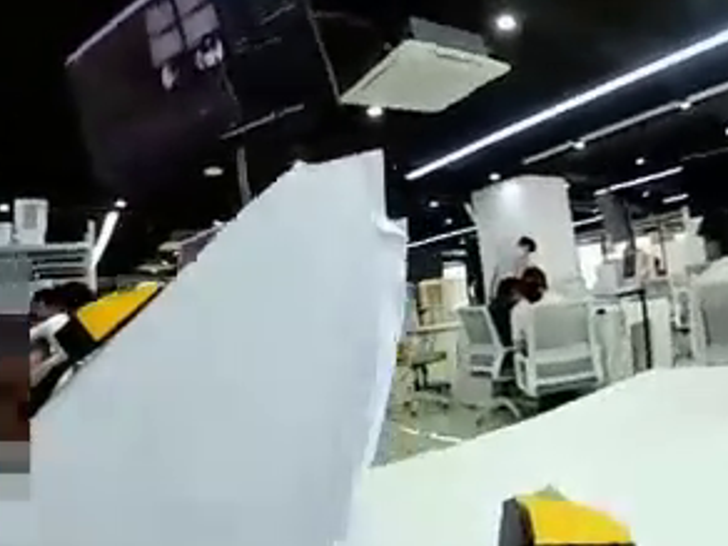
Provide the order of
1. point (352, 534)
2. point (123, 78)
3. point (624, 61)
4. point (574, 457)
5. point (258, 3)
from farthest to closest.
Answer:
point (624, 61) > point (123, 78) > point (258, 3) > point (574, 457) > point (352, 534)

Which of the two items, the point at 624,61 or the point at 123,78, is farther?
the point at 624,61

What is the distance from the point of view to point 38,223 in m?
4.13

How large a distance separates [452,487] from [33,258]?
461.2cm

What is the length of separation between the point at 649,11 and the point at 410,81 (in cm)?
202.0

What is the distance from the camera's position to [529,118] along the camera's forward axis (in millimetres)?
4748

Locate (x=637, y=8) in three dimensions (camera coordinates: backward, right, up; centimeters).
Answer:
(-317.2, 215.2, 188.1)

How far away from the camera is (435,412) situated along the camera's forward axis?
4.43m

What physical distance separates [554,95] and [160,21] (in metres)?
4.43

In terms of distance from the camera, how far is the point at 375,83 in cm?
349.1

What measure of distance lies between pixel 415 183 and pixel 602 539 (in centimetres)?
573.9

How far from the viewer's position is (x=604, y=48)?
146.79 inches

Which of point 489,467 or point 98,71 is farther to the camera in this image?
point 98,71

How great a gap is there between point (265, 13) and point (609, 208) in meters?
3.48

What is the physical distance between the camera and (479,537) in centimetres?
42.6

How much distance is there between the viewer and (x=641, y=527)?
375mm

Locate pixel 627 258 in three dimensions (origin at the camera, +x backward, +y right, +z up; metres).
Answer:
(-3.500, 1.945, 0.101)

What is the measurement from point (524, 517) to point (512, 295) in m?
3.63

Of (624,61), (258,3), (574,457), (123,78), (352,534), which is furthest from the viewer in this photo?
(624,61)

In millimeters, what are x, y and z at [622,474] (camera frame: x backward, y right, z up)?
(-508, 301, -218)

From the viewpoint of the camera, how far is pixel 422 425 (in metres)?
4.02

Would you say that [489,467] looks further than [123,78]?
No

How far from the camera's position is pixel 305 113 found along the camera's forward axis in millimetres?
760
